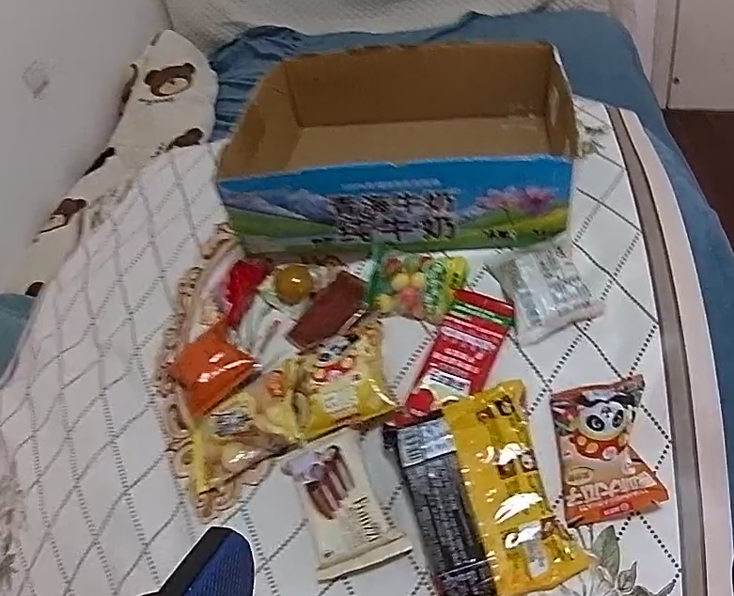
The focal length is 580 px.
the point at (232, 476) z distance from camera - 1.6 feet.
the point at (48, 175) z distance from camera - 4.4 feet.
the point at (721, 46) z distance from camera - 5.5 feet.
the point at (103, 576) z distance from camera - 1.5 feet.
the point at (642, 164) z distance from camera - 1.9 feet.
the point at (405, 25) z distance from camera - 5.5 feet.
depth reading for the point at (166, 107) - 4.9 feet.
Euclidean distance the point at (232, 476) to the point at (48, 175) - 3.9 feet.
